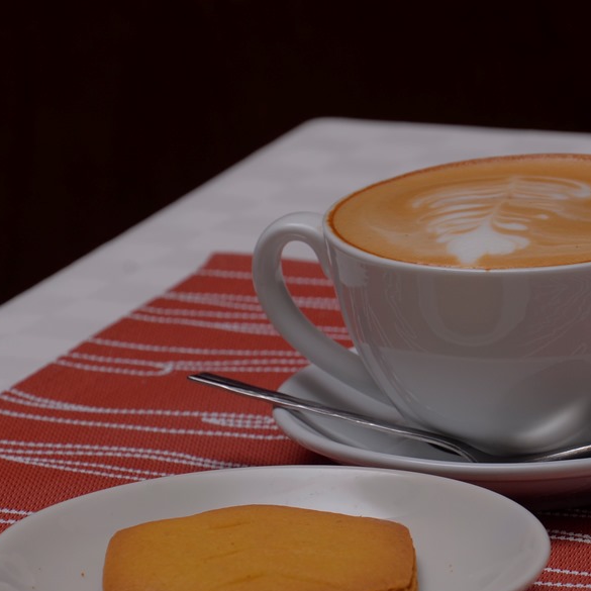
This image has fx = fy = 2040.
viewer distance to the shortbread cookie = 0.51 m
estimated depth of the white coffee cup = 0.60 m
